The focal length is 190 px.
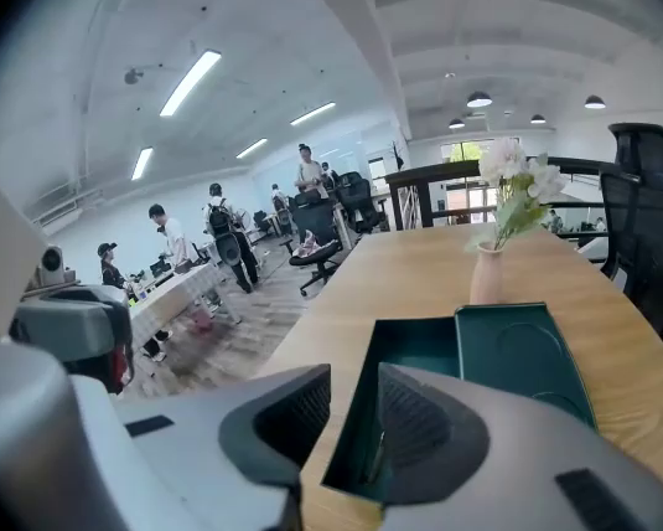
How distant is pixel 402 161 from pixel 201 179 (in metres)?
5.29

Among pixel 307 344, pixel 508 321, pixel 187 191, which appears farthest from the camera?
pixel 187 191

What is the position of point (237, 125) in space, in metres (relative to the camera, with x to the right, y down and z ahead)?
(-2.503, -3.589, 4.033)

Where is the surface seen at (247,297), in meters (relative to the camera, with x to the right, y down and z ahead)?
(-1.274, 0.463, 2.704)

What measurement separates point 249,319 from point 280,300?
43.4cm

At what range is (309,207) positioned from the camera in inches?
89.84

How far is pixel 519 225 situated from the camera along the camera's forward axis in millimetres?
195

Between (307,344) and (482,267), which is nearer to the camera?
(482,267)

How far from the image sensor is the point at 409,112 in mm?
4805

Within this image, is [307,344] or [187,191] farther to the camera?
[187,191]

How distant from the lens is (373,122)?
3994 mm

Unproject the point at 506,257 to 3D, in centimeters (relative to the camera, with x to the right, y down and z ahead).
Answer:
(48.9, -2.9, 39.5)

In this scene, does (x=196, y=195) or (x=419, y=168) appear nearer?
(x=419, y=168)

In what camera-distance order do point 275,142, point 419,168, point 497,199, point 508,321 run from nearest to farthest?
point 508,321 → point 497,199 → point 419,168 → point 275,142

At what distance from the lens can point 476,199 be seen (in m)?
5.30

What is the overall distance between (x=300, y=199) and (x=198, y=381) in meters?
2.26

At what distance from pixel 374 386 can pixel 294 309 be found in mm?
1864

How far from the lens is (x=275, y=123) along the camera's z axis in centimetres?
436.8

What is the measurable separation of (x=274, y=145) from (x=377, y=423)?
244.95 inches

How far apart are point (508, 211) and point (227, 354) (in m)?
2.16

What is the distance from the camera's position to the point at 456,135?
467.7 centimetres

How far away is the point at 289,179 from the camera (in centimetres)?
530.8

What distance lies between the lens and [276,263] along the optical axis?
3.76 metres
